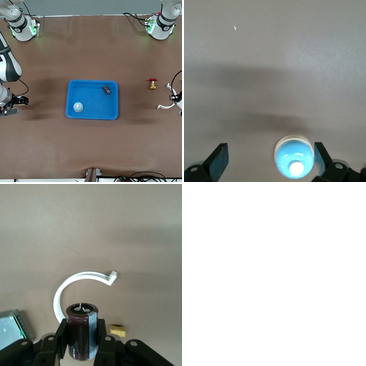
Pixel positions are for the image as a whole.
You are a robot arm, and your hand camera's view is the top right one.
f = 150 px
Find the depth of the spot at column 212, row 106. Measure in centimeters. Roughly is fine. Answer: It's 24 cm away.
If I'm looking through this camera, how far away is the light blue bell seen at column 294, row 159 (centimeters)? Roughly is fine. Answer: Depth: 21 cm.
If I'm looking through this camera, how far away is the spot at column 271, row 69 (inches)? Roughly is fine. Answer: Approximately 9 in.
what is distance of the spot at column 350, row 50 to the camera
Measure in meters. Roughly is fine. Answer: Approximately 0.21 m.
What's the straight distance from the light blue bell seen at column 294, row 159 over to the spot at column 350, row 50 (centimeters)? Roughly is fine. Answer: Estimated: 18 cm.
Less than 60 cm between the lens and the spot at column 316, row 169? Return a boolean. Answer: true
